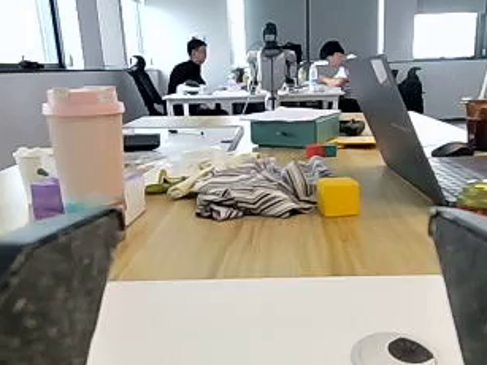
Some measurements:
### Trimming the image upward from its lower edge, which of the laptop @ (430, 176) or the cup is the last to be trimmed off?
The cup

### If the screen darkens row by row starting at the top, which of the cup or the laptop goes dark first?
The cup

### If this photo were printed on thin paper and viewed through the back against a light, would the cup appear to the left or right of the laptop?
Right

### Were the laptop and the cup swapped, would the camera then see the cup to the right or left of the laptop?
Right

